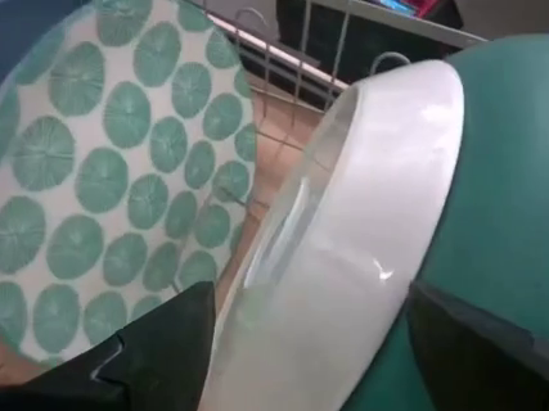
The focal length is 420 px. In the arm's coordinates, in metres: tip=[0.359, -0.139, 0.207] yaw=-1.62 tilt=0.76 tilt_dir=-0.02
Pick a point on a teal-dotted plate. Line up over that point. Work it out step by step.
Teal-dotted plate: pixel (109, 172)
Spot straight below the gripper: (327, 302)
Gap right in the picture ~ -0.103 m
Gap up in the picture ~ 0.084 m
Picture right, in the arm's axes = (cos(yaw), sin(yaw)) = (cos(-1.62), sin(-1.62)) = (-0.049, -0.999)
Picture up, in the arm's axes = (-sin(yaw), cos(yaw)) = (0.999, -0.049)
Move = gap right * picture right + gap up * picture up = -0.103 * (-0.049, -0.999) + 0.084 * (0.999, -0.049) = (0.089, 0.099) m
Target = tip + move = (0.359, -0.139) + (0.089, 0.099) = (0.448, -0.040) m
Distance to move = sqrt(0.089**2 + 0.099**2) = 0.133 m
Lined up before moving (within 0.02 m)? 0.133 >= 0.02, so no
